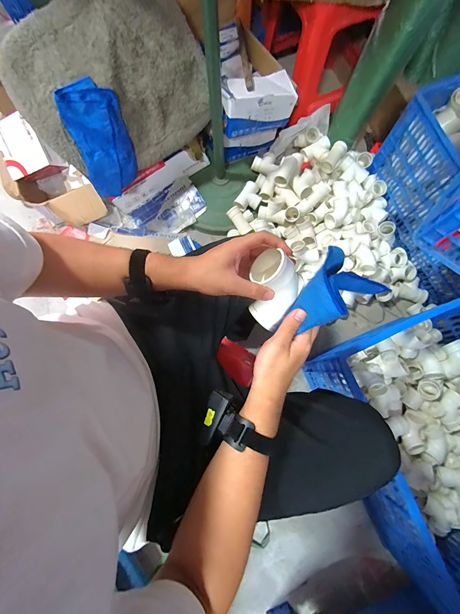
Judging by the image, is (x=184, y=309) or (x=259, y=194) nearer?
(x=184, y=309)

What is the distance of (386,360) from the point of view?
840mm

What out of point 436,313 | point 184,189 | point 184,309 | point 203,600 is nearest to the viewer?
point 203,600

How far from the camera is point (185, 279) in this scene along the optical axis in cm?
36.7

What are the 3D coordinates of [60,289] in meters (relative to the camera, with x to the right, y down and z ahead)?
(-0.228, -0.023, 0.372)

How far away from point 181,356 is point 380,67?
1.073m

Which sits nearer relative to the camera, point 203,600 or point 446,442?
point 203,600

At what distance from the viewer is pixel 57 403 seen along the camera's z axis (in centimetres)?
25.0

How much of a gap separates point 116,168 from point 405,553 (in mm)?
1421

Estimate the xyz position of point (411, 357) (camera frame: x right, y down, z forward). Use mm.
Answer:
(547, 151, 837)

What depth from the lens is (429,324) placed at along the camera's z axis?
89.0cm

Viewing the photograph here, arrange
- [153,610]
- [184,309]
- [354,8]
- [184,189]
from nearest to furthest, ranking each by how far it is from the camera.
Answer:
[153,610]
[184,309]
[354,8]
[184,189]

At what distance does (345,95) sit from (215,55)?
0.530m

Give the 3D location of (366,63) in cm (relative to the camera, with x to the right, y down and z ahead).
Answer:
(44.0, -78.4, 89.2)

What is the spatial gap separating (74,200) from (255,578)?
1.448m

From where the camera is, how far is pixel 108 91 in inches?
30.33

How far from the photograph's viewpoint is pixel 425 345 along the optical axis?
0.802 metres

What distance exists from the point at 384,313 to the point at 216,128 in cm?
91.6

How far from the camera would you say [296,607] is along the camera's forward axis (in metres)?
0.867

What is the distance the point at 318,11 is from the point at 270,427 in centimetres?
110.1

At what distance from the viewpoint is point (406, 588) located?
0.760 metres

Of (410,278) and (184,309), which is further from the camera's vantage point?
(410,278)

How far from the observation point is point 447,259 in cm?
66.8
